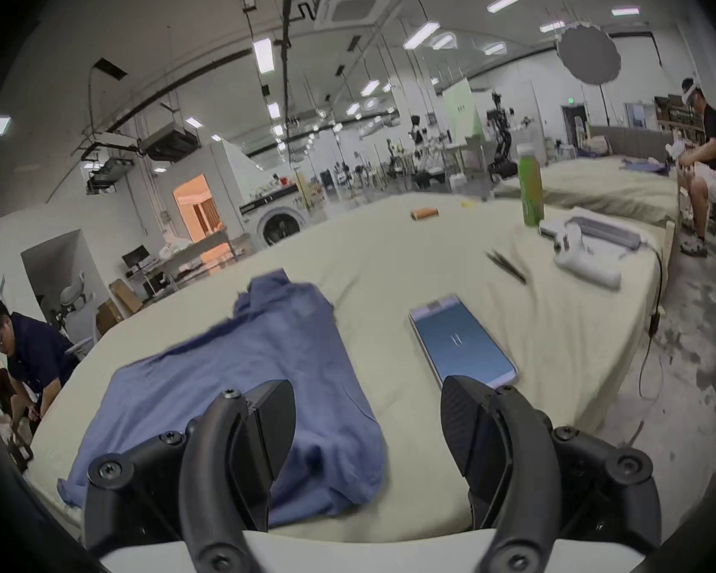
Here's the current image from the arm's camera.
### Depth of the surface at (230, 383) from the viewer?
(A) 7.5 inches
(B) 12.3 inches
(B) 12.3 inches

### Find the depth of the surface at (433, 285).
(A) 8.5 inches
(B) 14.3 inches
(B) 14.3 inches

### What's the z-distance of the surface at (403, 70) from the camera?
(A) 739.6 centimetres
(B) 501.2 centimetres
(B) 501.2 centimetres

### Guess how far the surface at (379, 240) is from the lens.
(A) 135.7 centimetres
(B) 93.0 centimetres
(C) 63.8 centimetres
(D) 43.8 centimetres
(C) 63.8 centimetres

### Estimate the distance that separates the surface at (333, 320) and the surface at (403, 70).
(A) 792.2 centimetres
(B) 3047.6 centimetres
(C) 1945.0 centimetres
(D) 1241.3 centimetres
(A) 792.2 centimetres

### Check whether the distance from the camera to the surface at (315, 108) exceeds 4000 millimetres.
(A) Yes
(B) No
(A) Yes

